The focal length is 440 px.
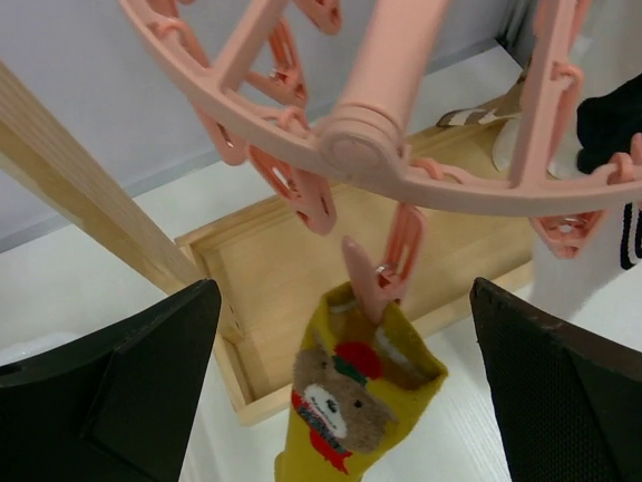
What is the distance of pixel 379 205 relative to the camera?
592mm

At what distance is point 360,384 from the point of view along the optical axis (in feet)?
0.64

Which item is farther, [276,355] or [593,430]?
[276,355]

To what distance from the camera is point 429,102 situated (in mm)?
663

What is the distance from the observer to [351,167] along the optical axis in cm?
12.5

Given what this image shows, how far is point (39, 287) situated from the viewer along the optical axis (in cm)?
59.3

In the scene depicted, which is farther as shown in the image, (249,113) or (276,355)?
(276,355)

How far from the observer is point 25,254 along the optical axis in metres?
0.61

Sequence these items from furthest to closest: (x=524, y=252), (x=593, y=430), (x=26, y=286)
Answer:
(x=26, y=286) > (x=524, y=252) > (x=593, y=430)

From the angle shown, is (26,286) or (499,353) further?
(26,286)

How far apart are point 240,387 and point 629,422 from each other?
44.7 cm

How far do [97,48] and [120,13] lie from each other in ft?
0.15

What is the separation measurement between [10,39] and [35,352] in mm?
308

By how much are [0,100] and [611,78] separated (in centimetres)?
52.0

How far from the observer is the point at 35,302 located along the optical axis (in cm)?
58.4

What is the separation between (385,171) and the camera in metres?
0.12

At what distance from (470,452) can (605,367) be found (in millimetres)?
458

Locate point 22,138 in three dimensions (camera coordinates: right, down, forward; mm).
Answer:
(-122, -42, 181)

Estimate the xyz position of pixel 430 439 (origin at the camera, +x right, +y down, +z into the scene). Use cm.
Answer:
(12.0, 21.7, 47.3)

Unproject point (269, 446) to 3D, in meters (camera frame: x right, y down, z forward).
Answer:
(-0.057, 0.228, 0.486)

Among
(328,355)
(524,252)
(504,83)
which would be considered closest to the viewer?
(328,355)

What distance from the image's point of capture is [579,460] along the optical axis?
7.7 cm

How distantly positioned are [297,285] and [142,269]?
0.28 m
